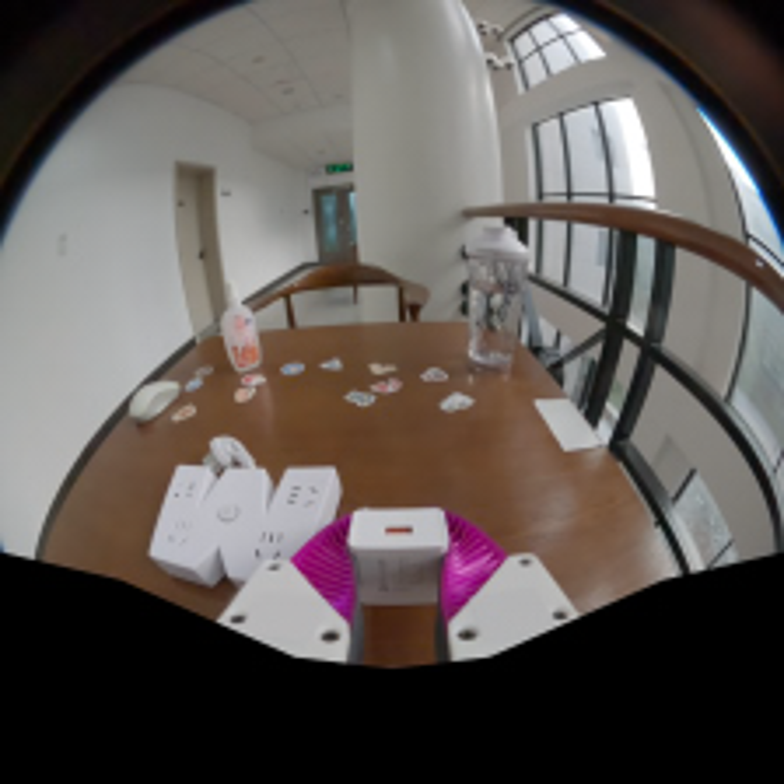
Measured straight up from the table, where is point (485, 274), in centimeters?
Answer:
14.6cm
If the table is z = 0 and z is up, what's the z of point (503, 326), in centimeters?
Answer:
7.6cm
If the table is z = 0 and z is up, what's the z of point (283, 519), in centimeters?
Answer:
3.2cm
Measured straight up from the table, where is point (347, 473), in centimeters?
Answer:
0.0cm
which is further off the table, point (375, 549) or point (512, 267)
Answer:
point (512, 267)
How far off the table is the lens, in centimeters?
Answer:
20.7cm
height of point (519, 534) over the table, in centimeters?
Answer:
0.0cm
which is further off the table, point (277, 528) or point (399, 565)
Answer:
point (399, 565)
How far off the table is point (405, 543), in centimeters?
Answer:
9.7cm
